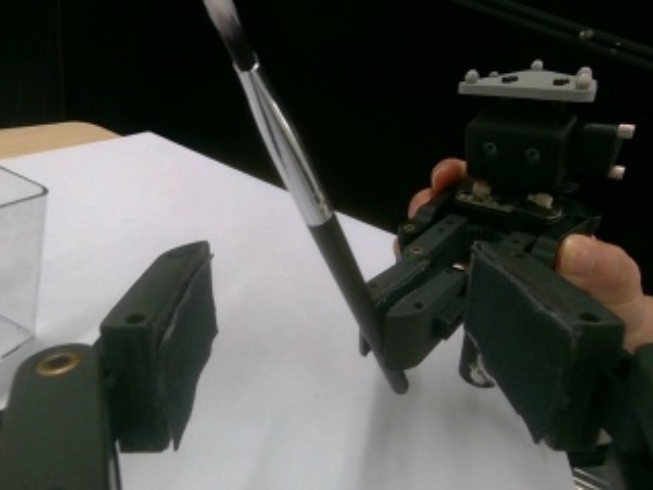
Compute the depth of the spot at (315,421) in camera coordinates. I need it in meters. Approx. 0.244 meters.
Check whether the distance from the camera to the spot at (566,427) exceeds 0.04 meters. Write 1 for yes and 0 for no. 1
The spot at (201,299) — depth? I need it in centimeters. Approx. 8.6 centimeters.
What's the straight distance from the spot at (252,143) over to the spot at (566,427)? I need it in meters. Approx. 1.150 meters.
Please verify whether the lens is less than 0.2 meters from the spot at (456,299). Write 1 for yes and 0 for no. 1
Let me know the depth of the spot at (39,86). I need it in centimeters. Approx. 120.3 centimeters.
